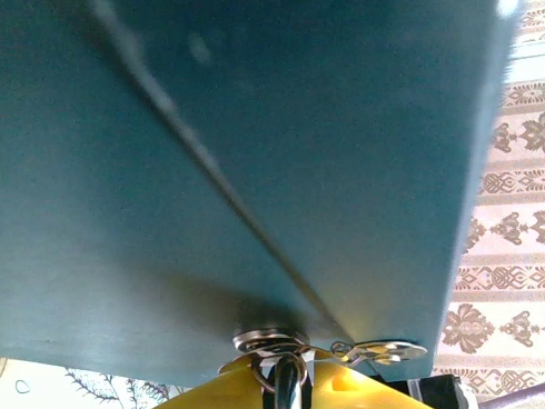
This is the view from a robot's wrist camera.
How much more distant from the viewpoint is the spot at (496, 159) than the spot at (229, 379)?
about 56.9 centimetres
If I'm looking through this camera, how far away is the spot at (364, 259)?
about 6.0 centimetres
Tell me the distance from the viewpoint to the spot at (529, 62).
about 65.7 centimetres
How far does the spot at (496, 159) sit from the spot at (488, 178)?
about 3.2 centimetres
